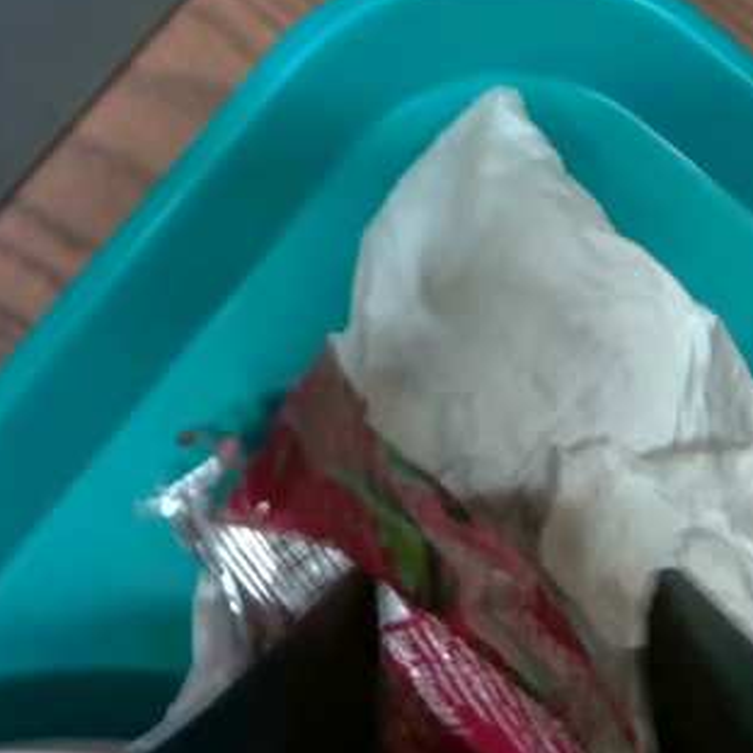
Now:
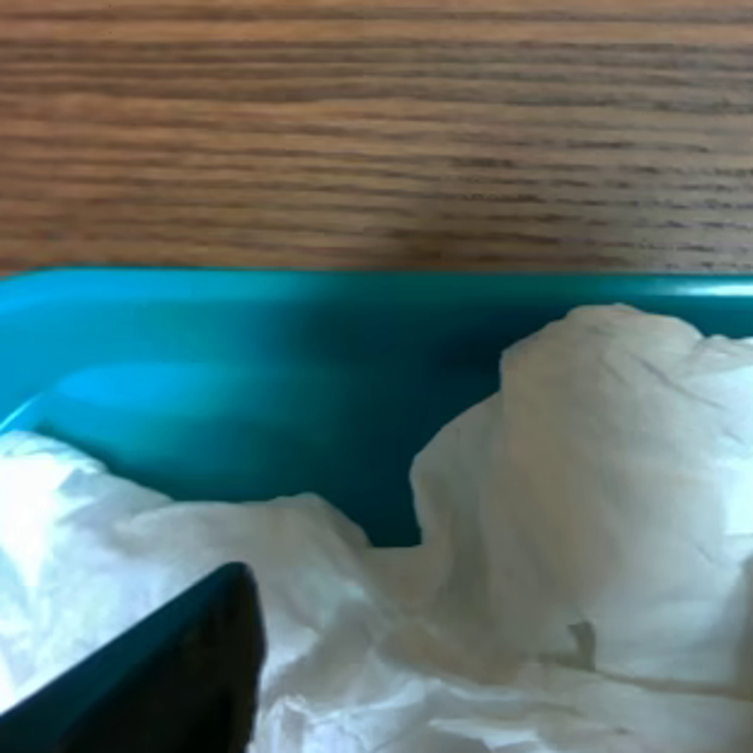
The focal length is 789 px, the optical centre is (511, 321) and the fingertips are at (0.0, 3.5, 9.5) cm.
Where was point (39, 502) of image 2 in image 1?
[523, 161]
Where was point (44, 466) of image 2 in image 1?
[529, 135]
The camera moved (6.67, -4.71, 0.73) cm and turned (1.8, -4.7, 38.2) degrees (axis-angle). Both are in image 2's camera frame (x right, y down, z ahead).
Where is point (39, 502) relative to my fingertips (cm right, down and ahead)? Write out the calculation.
Same point in image 1: (523, 161)
Lens distortion: small
With the camera's turn undone = (523, 161) rotated by (-1.8, 4.7, -38.2) degrees = (490, 191)
Parallax in x = 490 - 39 = 451 px
Pixels from centre = 490 - 511 = -21 px
Depth = (focal length × move right - pixels from centre × move ahead) / parallax = (789 × 6.67 - (-21) × 0.73) / 451 = (5262.63 - (-15.33)) / 451 = 5277.96 / 451 = 11.7 cm
Right of the camera = (x - centre x) × depth / focal length = (39 - 511) × 11.7 / 789 = -7.0 cm
Down from the camera = (y - centre y) × depth / focal length = (502 - 321) × 11.7 / 789 = 2.7 cm
Offset = (right, down, depth) - fingertips = (-7.0, 2.7, 11.7) - (0.0, 3.5, 9.5) = (-7.0, -0.8, 2.2) cm
If I closed now, would that point be between the fingertips? no
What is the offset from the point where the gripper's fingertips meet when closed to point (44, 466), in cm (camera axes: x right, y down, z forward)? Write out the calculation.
Same point in image 1: (529, 135)
Lens distortion: small
With the camera's turn undone = (529, 135) rotated by (-1.8, 4.7, -38.2) degrees = (479, 167)
Parallax in x = 479 - 44 = 435 px
Pixels from centre = 479 - 511 = -32 px
Depth = (focal length × move right - pixels from centre × move ahead) / parallax = (789 × 6.67 - (-32) × 0.73) / 435 = (5262.63 - (-23.36)) / 435 = 5285.99 / 435 = 12.2 cm
Right of the camera = (x - centre x) × depth / focal length = (44 - 511) × 12.2 / 789 = -7.2 cm
Down from the camera = (y - centre y) × depth / focal length = (466 - 321) × 12.2 / 789 = 2.2 cm
Offset = (right, down, depth) - fingertips = (-7.2, 2.2, 12.2) - (0.0, 3.5, 9.5) = (-7.2, -1.3, 2.7) cm
If I closed now, would that point be between the fingertips? no
